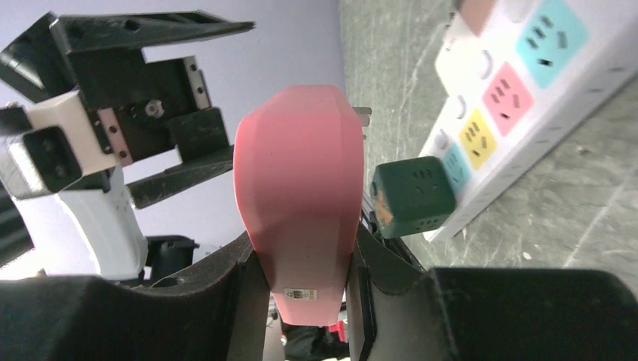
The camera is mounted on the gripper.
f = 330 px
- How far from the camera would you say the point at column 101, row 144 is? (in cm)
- About 25.0 centimeters.
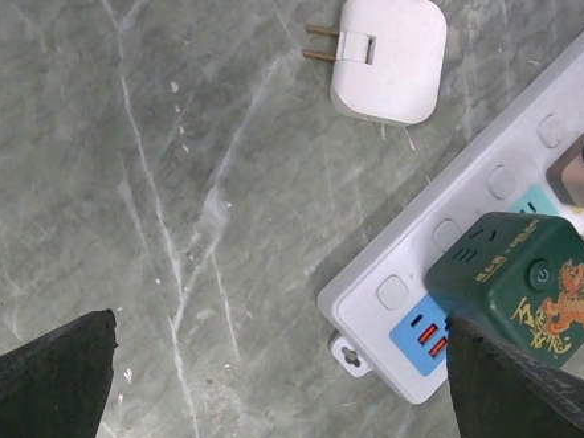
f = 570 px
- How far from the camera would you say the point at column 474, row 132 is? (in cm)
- About 33.2 centimeters.
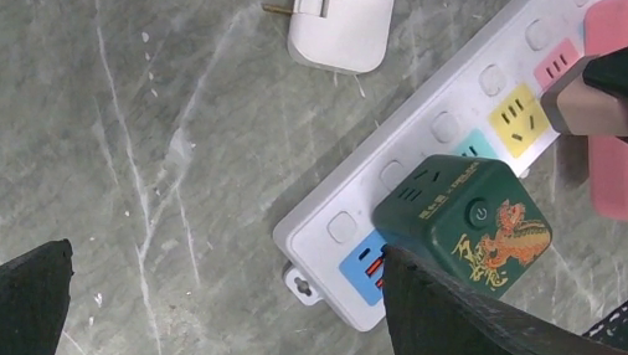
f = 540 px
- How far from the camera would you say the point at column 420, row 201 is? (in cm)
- About 27.4 centimeters.
